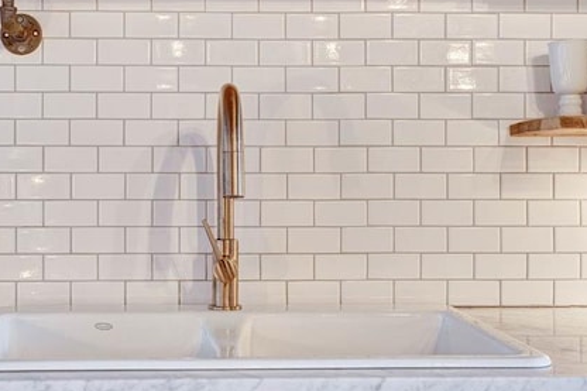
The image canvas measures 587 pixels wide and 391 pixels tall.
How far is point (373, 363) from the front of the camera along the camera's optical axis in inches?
48.5

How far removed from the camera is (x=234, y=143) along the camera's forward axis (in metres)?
1.57

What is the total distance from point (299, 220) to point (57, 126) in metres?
0.53

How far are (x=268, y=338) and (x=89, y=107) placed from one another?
592 millimetres

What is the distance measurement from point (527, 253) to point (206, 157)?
694 mm

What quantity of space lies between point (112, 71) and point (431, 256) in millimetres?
761

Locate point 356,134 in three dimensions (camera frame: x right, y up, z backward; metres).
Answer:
(0.13, 0.13, -1.82)

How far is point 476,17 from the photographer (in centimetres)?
185

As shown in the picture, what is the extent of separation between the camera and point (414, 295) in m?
1.83

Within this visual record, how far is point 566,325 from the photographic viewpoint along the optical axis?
1.63m

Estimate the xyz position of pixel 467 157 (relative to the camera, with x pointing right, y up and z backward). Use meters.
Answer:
(0.36, 0.08, -1.84)

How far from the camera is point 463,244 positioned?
1.84 meters

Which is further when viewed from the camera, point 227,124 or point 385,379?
point 227,124

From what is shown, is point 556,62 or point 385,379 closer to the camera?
point 385,379

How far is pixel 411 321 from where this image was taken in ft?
5.55

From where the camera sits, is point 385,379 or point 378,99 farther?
point 378,99

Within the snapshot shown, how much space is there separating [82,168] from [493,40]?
893mm

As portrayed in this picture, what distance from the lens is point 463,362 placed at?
1.24 meters

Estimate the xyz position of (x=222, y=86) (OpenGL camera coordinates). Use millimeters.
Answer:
(-141, 215, -1722)

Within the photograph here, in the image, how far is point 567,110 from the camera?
1.78 meters

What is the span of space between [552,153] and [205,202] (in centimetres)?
73
